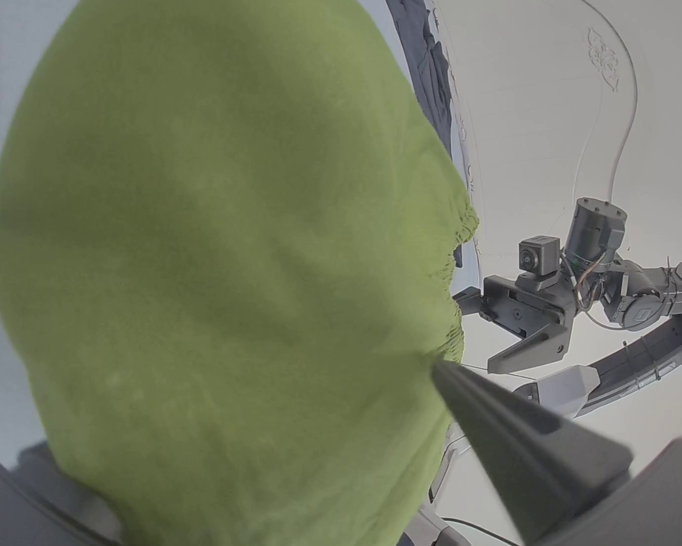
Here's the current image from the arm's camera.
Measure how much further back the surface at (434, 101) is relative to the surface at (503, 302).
Just about 15.6cm.
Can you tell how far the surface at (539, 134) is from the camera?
About 59.8cm.
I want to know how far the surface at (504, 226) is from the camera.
Looks like 72.8cm.
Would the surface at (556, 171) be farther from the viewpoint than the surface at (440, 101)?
yes
